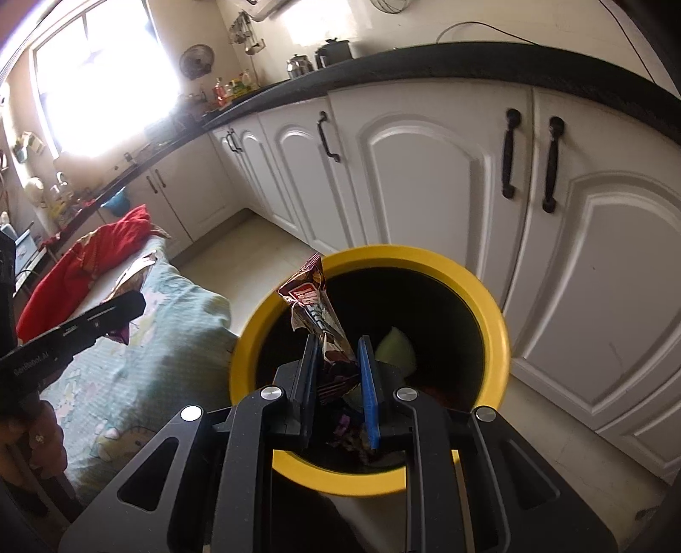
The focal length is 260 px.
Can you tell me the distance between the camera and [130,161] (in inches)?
53.42

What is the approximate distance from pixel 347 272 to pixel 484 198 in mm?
240

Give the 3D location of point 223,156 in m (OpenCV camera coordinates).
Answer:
(-0.686, -0.732, 1.324)

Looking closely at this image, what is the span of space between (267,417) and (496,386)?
180 mm

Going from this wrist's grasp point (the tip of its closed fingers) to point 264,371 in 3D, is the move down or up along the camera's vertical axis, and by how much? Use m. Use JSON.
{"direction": "down", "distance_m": 0.067}

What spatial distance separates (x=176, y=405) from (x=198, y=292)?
0.170 m

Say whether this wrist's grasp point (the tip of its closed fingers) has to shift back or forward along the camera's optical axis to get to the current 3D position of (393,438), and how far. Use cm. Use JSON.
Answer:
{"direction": "back", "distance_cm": 6.3}

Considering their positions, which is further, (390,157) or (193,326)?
(390,157)

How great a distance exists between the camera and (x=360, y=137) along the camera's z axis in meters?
0.464

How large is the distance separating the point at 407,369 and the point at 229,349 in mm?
267

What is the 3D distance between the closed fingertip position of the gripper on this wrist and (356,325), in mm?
260

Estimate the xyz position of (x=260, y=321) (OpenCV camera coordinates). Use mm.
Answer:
(-91, 50, 293)

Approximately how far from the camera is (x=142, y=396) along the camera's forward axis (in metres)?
0.191

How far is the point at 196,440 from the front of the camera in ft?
0.174

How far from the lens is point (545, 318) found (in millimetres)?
351

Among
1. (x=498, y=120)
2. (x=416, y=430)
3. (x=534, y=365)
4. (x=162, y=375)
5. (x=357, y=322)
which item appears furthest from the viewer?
(x=534, y=365)

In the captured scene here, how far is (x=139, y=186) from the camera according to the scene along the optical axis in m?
1.141

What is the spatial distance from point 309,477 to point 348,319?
0.241 meters

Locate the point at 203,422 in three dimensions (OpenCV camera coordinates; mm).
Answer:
(-40, 42, 61)

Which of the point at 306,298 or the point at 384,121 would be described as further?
the point at 384,121

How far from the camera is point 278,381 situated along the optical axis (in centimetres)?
8.8

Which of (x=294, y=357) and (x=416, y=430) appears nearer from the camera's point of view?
(x=416, y=430)

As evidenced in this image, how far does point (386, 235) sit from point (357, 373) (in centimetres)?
53.9

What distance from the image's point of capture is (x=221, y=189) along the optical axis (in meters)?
1.505

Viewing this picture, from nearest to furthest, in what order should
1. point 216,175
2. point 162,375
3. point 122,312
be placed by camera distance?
1. point 122,312
2. point 162,375
3. point 216,175

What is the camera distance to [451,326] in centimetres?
28.8

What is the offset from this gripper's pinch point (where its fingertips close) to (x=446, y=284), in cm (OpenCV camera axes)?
(11.9, -3.0, 14.4)
